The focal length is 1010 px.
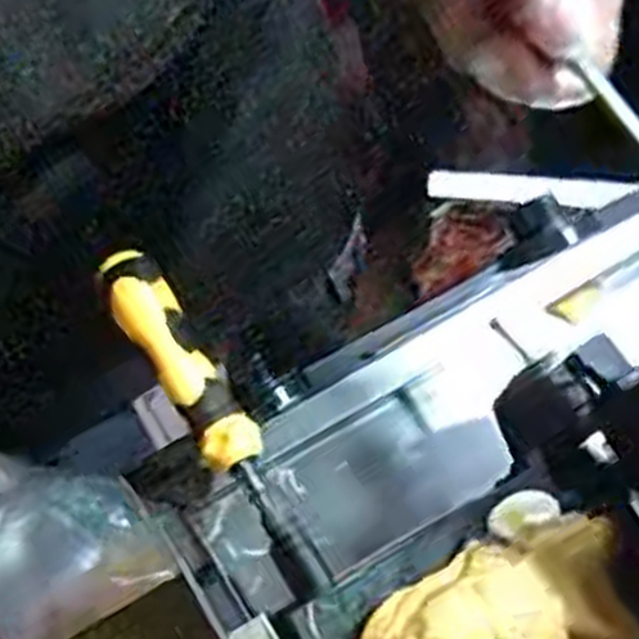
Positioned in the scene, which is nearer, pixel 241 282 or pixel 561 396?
pixel 561 396

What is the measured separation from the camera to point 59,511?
742mm

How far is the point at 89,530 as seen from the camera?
733 millimetres

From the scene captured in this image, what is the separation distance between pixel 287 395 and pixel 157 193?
0.23 m

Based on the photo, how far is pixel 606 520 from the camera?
1.395 feet

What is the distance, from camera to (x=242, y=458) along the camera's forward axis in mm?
446

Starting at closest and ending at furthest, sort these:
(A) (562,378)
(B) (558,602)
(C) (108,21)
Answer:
(B) (558,602), (A) (562,378), (C) (108,21)

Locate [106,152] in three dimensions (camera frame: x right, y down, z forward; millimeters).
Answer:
(-141, -108, 675)

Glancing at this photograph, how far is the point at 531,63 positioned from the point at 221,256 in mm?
364

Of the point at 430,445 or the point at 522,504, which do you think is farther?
the point at 430,445

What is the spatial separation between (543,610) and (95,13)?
44.8cm

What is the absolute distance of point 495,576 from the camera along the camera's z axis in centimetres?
40.4

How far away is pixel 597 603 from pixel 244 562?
0.552 ft

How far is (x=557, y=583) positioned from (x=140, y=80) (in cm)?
42.0

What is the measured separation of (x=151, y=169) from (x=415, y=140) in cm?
19.5

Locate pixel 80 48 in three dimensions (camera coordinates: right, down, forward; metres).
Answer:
(-0.149, -0.166, 0.645)

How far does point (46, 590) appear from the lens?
692mm

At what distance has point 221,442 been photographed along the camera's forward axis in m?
0.44

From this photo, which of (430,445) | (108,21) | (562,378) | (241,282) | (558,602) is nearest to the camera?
(558,602)

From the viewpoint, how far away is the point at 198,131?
69.1cm

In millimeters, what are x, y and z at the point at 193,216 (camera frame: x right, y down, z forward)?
(-88, -70, 710)

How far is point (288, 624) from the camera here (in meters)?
0.41
